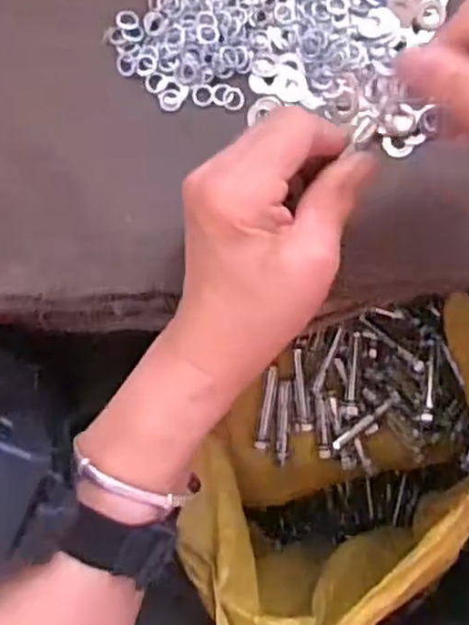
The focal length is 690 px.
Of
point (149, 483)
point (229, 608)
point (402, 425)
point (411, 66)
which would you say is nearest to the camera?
point (411, 66)

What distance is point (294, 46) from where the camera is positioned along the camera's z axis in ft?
1.15

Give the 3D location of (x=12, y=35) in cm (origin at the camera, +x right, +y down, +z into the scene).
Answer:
(-11.7, -14.6, 35.3)

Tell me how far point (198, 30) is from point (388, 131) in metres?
0.11

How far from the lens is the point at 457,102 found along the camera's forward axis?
24.8 centimetres

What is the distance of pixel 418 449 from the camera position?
19.33 inches

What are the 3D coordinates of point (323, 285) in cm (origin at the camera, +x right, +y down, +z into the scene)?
(3.8, -1.1, 28.9)

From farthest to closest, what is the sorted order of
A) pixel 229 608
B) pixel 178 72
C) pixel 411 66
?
1. pixel 229 608
2. pixel 178 72
3. pixel 411 66

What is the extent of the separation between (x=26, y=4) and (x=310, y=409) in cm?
31.4

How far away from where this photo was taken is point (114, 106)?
1.160 feet

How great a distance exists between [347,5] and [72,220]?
0.19 m

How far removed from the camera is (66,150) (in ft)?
1.17

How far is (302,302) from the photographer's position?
0.28 meters

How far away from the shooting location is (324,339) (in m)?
0.49

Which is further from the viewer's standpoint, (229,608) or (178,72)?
(229,608)

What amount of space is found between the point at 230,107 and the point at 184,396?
0.15m

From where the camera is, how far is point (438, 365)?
48.2 centimetres

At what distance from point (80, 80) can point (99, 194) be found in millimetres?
62

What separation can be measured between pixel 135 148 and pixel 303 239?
0.12 metres

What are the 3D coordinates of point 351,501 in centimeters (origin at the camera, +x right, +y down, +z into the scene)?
(10.8, 17.2, 65.2)

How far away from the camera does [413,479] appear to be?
0.65 metres

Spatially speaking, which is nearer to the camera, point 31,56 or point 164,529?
point 164,529
